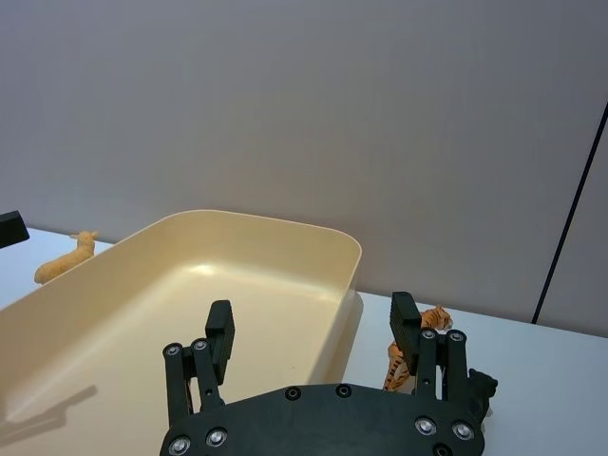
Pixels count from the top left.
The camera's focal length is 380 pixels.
line length the spot at <62, 171> to the spot at <301, 286> (cm) = 38.0
the spot at <62, 171>/the spot at <376, 38> closer to camera = spot at <376, 38>
the spot at <591, 266> to the spot at <496, 115> dist (cm) = 18.3
the spot at <160, 419> camera distance (cm) = 31.2
range to the spot at <301, 286> (cm) = 45.4
direct distance the spot at <590, 124>–the spot at <160, 419> (cm) = 45.0
depth of the spot at <591, 266> (cm) = 37.1
the spot at <496, 115> depth (cm) = 34.0
